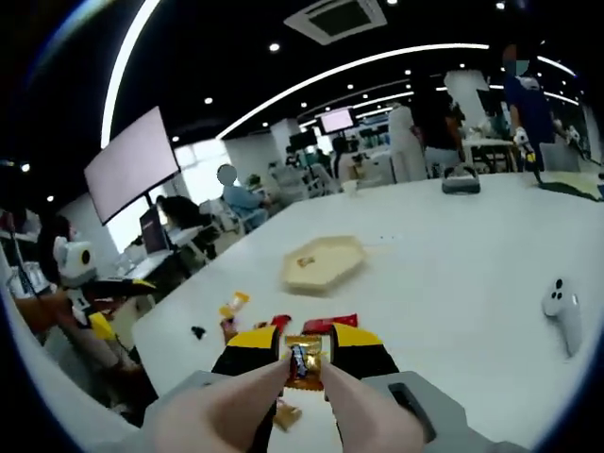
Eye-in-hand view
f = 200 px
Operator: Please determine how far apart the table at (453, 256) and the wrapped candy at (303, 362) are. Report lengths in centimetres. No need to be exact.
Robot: 39 centimeters
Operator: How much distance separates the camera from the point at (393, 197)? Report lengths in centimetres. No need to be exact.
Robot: 78 centimeters
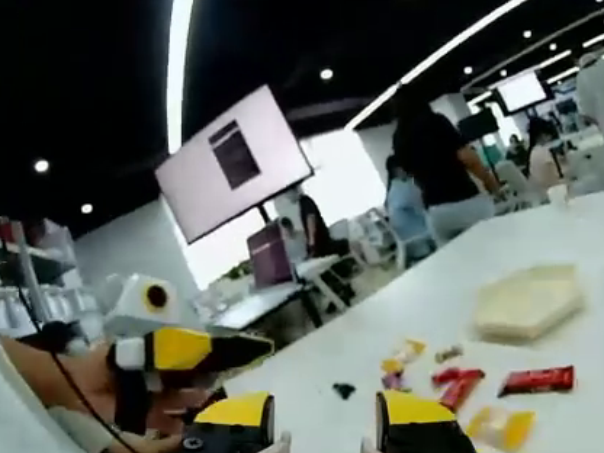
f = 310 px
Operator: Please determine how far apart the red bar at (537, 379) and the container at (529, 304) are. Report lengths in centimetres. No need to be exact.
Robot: 21 centimeters
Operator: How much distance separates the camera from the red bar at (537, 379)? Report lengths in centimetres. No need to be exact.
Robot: 23 centimeters
